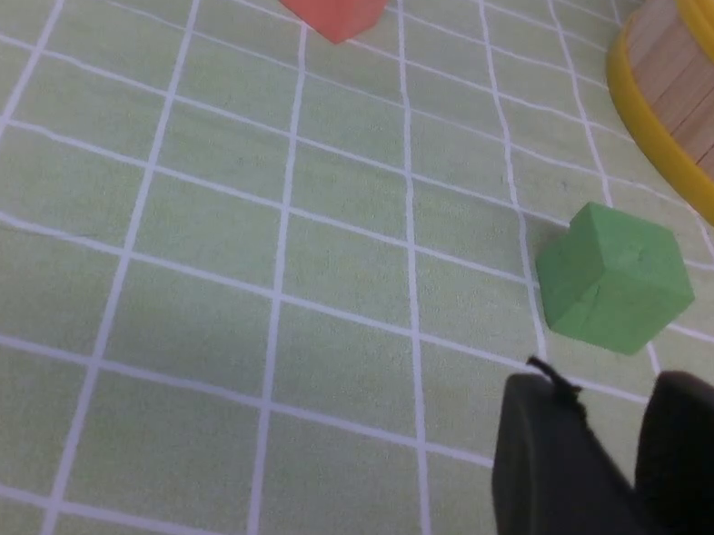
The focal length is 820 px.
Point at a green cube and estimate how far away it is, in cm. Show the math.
Pixel: (613, 276)
Endpoints: (539, 254), (685, 306)
Span in the image = sqrt((685 - 539)^2 + (306 - 254)^2) = 155 px
Actual span ≈ 5.3 cm
Distance = focal length * actual span / span in the image = 820 * 5.3 / 155 = 28.0 cm
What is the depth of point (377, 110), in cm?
34.3
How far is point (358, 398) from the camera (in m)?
0.242
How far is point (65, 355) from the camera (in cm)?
21.8
